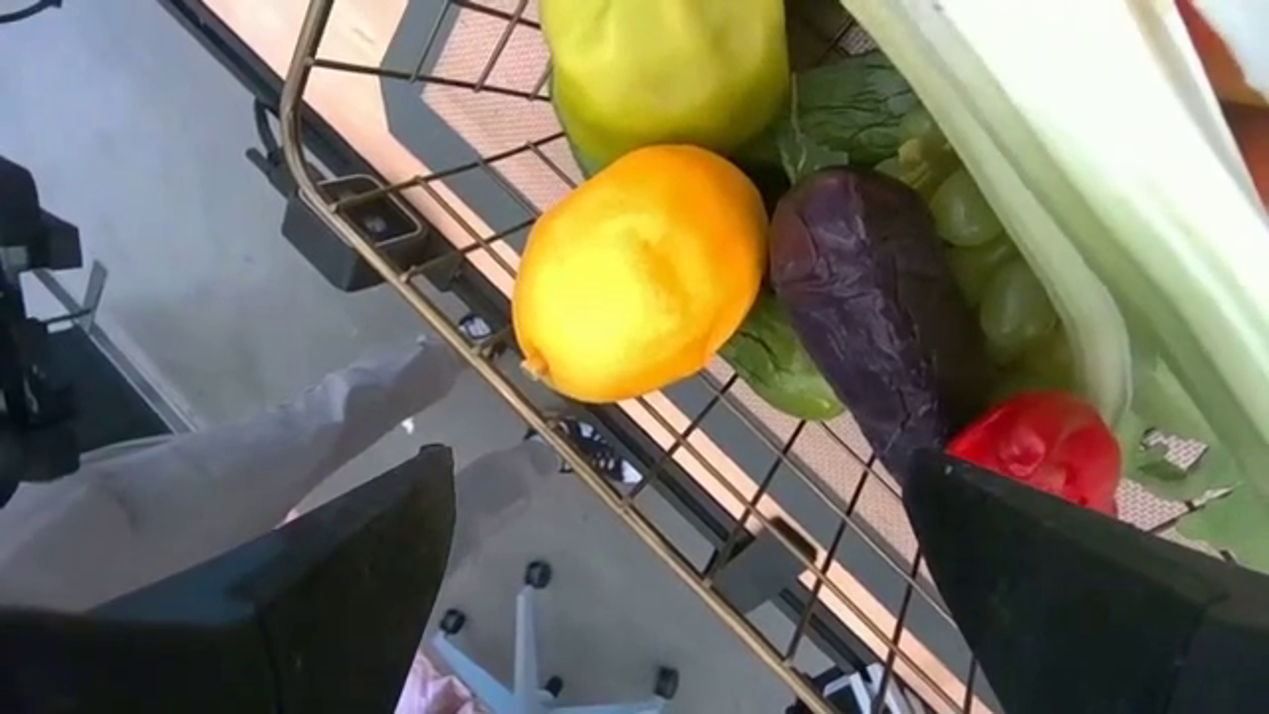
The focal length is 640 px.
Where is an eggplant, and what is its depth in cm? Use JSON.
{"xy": [883, 320], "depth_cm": 14.2}
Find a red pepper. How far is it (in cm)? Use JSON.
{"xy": [1041, 439], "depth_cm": 12.7}
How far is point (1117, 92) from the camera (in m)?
0.084
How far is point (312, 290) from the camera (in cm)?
155.2
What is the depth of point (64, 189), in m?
1.838
